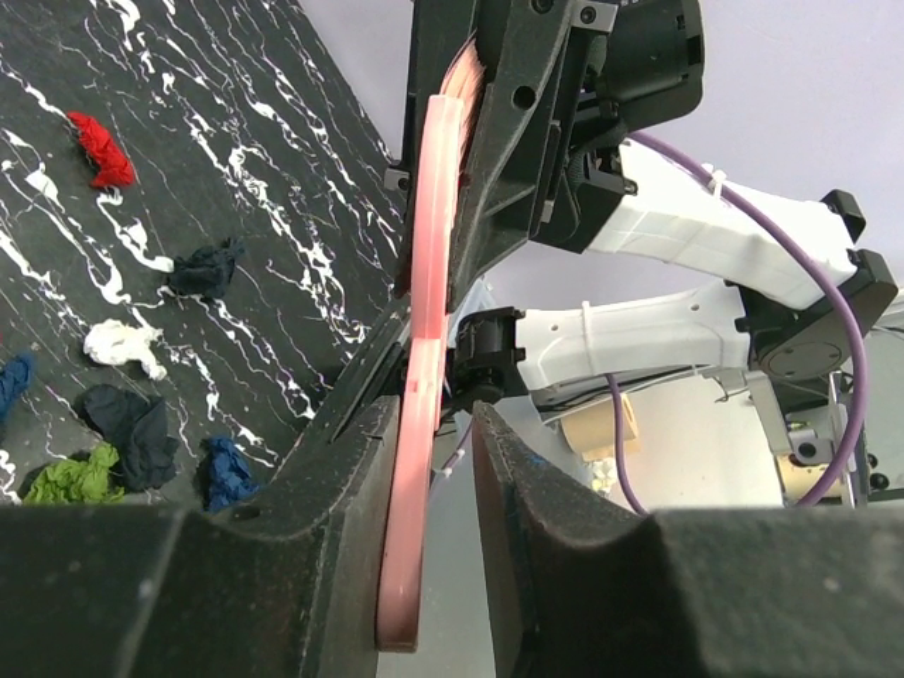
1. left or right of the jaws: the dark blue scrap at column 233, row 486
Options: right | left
left
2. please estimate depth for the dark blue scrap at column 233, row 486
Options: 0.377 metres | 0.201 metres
0.377 metres
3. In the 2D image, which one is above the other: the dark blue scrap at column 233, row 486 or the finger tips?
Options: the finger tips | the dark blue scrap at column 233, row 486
the finger tips
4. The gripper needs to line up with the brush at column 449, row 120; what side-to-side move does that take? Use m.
0.004 metres right
